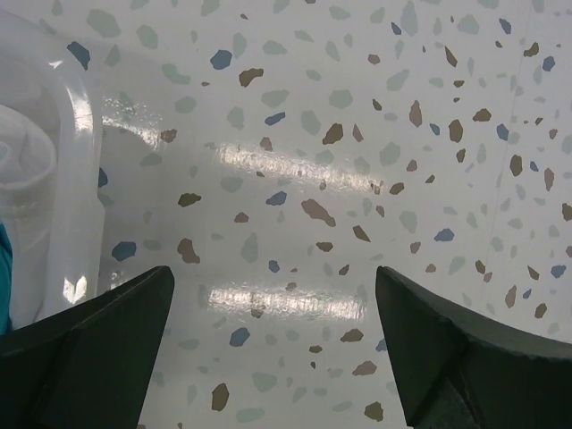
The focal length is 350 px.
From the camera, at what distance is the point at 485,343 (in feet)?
0.231

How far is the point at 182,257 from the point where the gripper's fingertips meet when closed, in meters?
0.112

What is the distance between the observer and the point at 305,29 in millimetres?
253

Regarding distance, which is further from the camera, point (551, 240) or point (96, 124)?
point (551, 240)

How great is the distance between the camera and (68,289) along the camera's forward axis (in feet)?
0.444

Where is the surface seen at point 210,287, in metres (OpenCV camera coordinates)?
(-0.057, 0.049, 0.244)

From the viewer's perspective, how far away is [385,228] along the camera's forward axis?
0.277 meters

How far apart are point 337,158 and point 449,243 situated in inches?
4.84

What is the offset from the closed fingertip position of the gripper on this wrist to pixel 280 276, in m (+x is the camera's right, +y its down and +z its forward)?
(0.000, 0.019, 0.108)

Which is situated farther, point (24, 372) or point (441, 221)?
point (441, 221)

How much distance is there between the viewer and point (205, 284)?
24.3cm

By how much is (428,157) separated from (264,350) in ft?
0.655

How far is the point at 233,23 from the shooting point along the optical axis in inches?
9.43

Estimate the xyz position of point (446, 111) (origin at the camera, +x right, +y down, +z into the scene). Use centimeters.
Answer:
(12.8, -8.8, 28.7)

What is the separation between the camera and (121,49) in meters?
0.222

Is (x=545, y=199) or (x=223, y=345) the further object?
(x=545, y=199)

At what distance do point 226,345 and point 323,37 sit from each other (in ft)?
0.775

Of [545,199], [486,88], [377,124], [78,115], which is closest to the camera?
[78,115]

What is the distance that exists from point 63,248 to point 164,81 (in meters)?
0.139

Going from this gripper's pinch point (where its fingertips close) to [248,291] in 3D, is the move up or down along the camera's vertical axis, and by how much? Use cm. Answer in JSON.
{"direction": "down", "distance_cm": 2.9}

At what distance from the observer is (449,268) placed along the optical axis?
0.295 m

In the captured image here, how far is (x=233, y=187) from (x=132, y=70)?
0.099 m

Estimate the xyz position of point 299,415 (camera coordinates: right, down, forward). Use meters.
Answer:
(0.006, 0.152, 0.266)

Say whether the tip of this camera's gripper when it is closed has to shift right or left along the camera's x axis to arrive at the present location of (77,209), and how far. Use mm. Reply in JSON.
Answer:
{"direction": "left", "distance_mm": 75}

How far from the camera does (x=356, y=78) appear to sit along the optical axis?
0.869 feet

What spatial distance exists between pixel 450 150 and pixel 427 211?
5.5cm

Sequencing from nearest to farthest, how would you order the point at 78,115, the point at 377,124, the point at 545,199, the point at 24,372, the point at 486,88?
the point at 24,372
the point at 78,115
the point at 377,124
the point at 486,88
the point at 545,199
